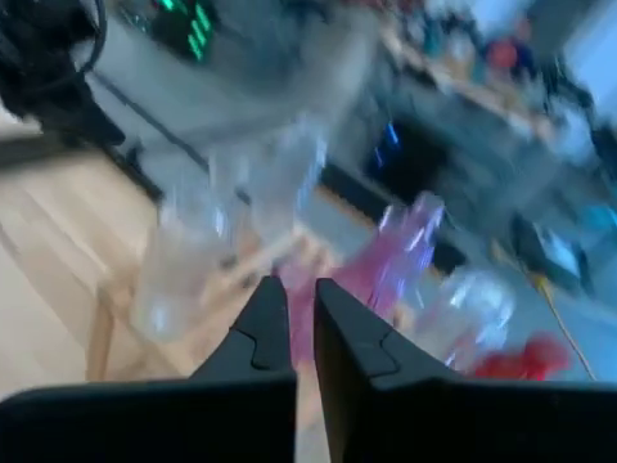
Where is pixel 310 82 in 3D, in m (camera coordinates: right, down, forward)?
(0.009, -1.266, 3.558)

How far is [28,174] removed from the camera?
597 millimetres

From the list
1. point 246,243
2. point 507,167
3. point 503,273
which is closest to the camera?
point 246,243

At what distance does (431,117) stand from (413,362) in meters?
3.259

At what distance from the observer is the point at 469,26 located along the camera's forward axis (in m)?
2.848

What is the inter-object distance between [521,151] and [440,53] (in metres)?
0.882

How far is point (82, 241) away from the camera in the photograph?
0.552 m

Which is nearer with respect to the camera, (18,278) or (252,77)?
(18,278)

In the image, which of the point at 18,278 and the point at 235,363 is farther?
the point at 18,278

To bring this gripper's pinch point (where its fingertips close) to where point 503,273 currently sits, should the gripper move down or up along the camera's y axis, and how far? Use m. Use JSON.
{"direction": "down", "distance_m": 0.241}

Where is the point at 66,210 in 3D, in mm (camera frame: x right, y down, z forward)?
(-356, -31, 577)

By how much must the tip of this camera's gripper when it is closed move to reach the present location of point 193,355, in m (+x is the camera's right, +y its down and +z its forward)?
(-0.090, 0.079, 0.209)

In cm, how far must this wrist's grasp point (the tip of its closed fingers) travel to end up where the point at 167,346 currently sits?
24.4

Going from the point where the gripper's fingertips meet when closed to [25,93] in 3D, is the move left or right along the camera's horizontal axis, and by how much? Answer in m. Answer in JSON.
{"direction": "left", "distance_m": 0.221}

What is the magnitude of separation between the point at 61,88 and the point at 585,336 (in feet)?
9.530

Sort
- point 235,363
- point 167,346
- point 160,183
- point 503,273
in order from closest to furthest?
point 235,363, point 167,346, point 160,183, point 503,273

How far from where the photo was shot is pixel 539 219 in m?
3.244

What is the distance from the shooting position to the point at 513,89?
290.7 centimetres

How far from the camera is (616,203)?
309.6 cm

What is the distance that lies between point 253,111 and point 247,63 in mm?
886

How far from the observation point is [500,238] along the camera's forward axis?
3.023 meters

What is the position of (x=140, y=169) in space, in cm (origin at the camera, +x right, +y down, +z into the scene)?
(-29.4, -10.9, 70.2)

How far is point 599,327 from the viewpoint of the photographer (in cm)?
265.3

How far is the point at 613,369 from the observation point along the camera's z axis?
2.391m

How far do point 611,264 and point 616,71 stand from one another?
1.336m

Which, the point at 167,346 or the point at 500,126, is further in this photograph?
the point at 500,126

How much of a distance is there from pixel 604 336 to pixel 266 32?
318.9 cm
